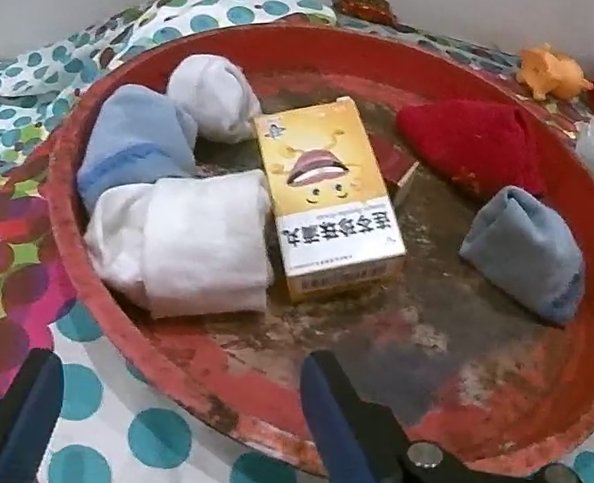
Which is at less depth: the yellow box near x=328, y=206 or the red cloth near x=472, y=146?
The yellow box
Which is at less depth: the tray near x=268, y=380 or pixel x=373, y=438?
Pixel x=373, y=438
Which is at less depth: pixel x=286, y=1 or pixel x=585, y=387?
Pixel x=585, y=387
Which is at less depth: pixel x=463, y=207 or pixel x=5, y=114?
Pixel x=463, y=207
